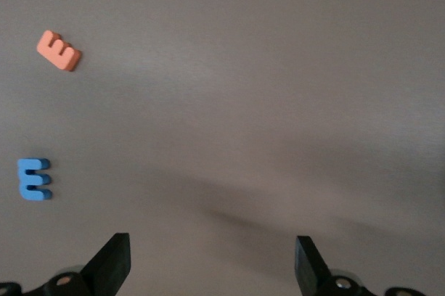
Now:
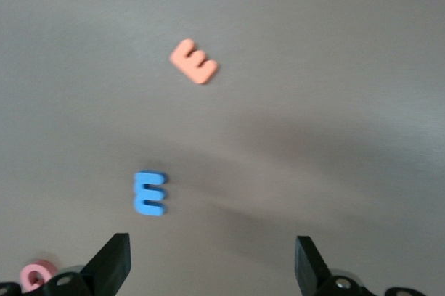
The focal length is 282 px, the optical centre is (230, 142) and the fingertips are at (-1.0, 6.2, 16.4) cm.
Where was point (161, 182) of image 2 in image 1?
[43, 167]
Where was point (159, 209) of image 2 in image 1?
[43, 194]
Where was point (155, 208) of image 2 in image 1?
[39, 193]
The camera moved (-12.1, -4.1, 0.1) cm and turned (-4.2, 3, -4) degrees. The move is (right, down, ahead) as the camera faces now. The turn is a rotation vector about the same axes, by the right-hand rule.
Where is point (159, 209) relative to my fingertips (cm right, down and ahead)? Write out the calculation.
Match in image 1: (43, 194)
Lens distortion: small
Without the rotation = (43, 194) rotated by (4.2, -3, 4) degrees = (20, 160)
Shift in x = 20 - 159 = -139 px
Pixels from centre = 20 - 230 = -210 px
Depth = (focal length · move right - pixels from centre · move ahead) / shift = (282 · (-12.1) - (-210) · 0.1) / (-139) = (-3412.2 - (-21)) / (-139) = -3391.2 / (-139) = 24.4 cm
Right of the camera = (x - centre x) · depth / focal length = (159 - 230) · 24.4 / 282 = -6.1 cm
Down from the camera = (y - centre y) · depth / focal length = (209 - 142) · 24.4 / 282 = 5.8 cm
From the fingertips = (right, down, depth) - fingertips = (-6.1, 5.8, 24.4) - (-1.0, 6.2, 16.4) = (-5.1, -0.4, 8.0) cm
Between the fingers? no
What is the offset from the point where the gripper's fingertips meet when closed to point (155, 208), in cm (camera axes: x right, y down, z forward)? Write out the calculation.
Match in image 1: (39, 193)
Lens distortion: small
Without the rotation = (39, 193) rotated by (4.2, -3, 4) degrees = (16, 159)
Shift in x = 16 - 155 = -139 px
Pixels from centre = 16 - 230 = -214 px
Depth = (focal length · move right - pixels from centre · move ahead) / shift = (282 · (-12.1) - (-214) · 0.1) / (-139) = (-3412.2 - (-21.4)) / (-139) = -3390.8 / (-139) = 24.4 cm
Right of the camera = (x - centre x) · depth / focal length = (155 - 230) · 24.4 / 282 = -6.5 cm
Down from the camera = (y - centre y) · depth / focal length = (208 - 142) · 24.4 / 282 = 5.7 cm
From the fingertips = (right, down, depth) - fingertips = (-6.5, 5.7, 24.4) - (-1.0, 6.2, 16.4) = (-5.5, -0.5, 8.0) cm
Between the fingers? no
